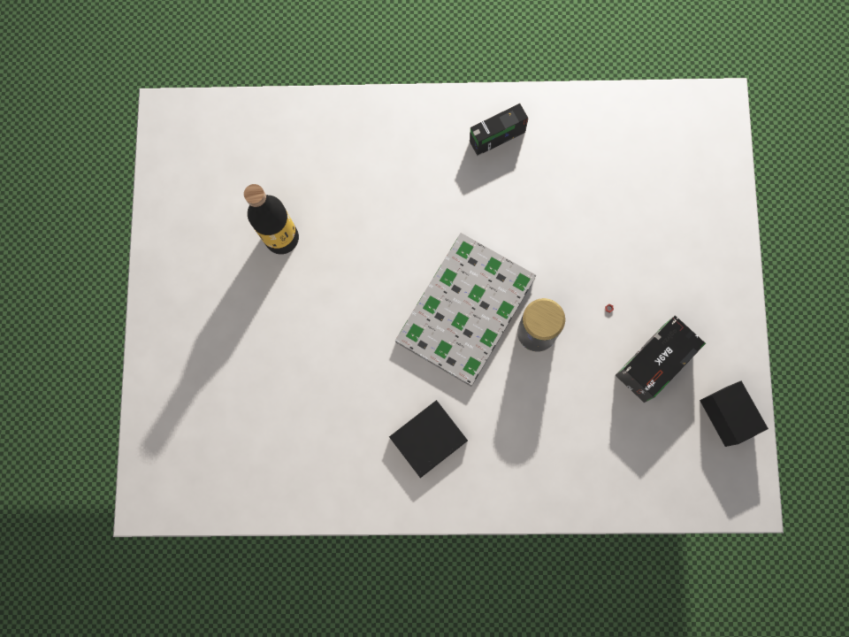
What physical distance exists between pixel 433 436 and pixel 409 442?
41mm

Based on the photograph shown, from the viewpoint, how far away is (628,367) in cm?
144.0

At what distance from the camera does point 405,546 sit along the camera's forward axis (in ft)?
7.475

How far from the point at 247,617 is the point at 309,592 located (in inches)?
6.43

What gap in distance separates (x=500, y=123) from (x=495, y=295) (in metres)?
0.291

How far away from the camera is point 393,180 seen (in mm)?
1593

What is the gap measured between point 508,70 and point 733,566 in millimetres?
1421

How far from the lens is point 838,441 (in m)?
2.301

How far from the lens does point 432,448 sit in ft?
4.844

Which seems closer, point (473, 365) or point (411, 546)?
point (473, 365)

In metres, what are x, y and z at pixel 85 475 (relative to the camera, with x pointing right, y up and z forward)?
(-0.864, -0.400, 2.332)

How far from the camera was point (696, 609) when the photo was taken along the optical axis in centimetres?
223.2

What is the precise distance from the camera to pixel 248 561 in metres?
2.281

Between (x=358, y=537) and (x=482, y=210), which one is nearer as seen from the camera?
(x=482, y=210)

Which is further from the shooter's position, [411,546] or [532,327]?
[411,546]

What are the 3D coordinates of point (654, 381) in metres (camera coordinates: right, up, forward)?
(0.361, -0.099, 1.435)

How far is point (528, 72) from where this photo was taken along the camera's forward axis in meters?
2.515
